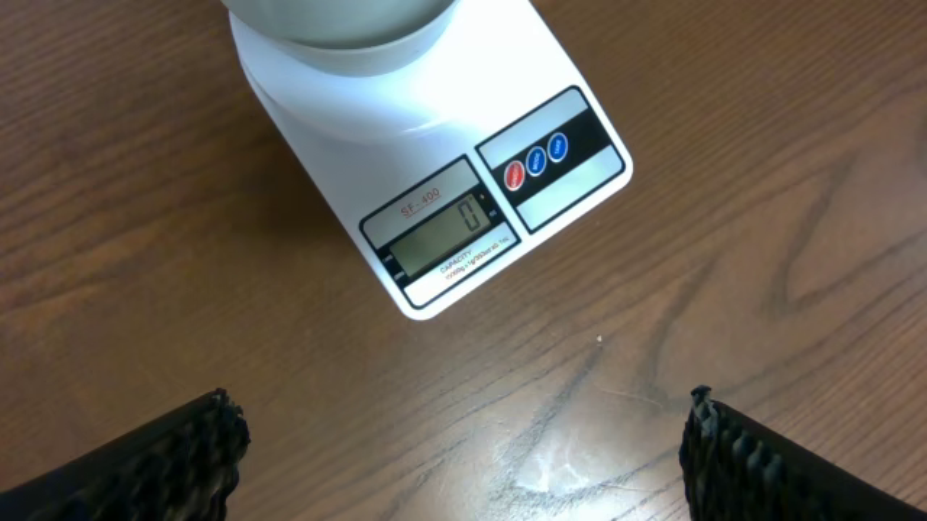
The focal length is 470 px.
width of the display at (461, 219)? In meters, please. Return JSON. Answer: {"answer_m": 0.020}
